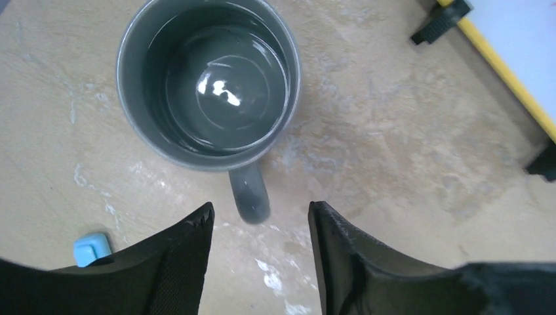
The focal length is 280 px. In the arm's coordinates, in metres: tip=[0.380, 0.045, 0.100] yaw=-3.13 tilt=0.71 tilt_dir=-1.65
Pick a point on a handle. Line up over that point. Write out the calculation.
Handle: at (246, 177)
Going straight down, the gripper lands at: (266, 201)
Gap right in the picture ≈ -0.011 m
Gap up in the picture ≈ 0.014 m
Picture right, in the arm's axes = (cos(yaw), sin(yaw)) = (cos(-3.13), sin(-3.13)) = (-1.000, -0.012)
Picture up, in the arm's axes = (-sin(yaw), cos(yaw)) = (0.012, -1.000)
Move = gap right × picture right + gap up × picture up = -0.011 × (-1.000, -0.012) + 0.014 × (0.012, -1.000) = (0.011, -0.014) m
Goal = tip + move = (0.380, 0.045) + (0.011, -0.014) = (0.391, 0.031) m
Length of the move = √(0.011² + (-0.014)²) = 0.018 m
Lined up before moving (within 0.02 m)? 0.018 < 0.02, so yes
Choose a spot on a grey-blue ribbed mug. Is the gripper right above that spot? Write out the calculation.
Grey-blue ribbed mug: at (209, 67)
Going straight down, the gripper lands at: (266, 201)
Gap right in the picture ≈ -0.041 m
Gap up in the picture ≈ 0.085 m
Picture right, in the arm's axes = (cos(yaw), sin(yaw)) = (cos(-3.13), sin(-3.13)) = (-1.000, -0.012)
Picture up, in the arm's axes = (-sin(yaw), cos(yaw)) = (0.012, -1.000)
Move = gap right × picture right + gap up × picture up = -0.041 × (-1.000, -0.012) + 0.085 × (0.012, -1.000) = (0.042, -0.085) m
Goal = tip + move = (0.380, 0.045) + (0.042, -0.085) = (0.422, -0.040) m
Length of the move = √(0.042² + (-0.085)²) = 0.095 m
Lined up (within 0.02 m)? 0.095 ≥ 0.02, so no
